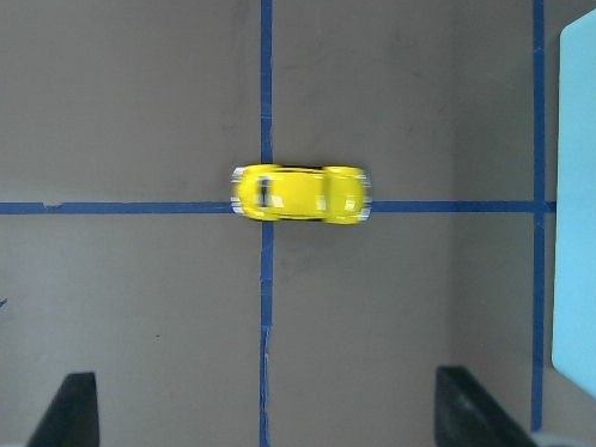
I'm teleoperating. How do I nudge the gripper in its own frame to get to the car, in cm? Right: 7.6 centimeters, then up: 2.2 centimeters, then forward: 28.8 centimeters.
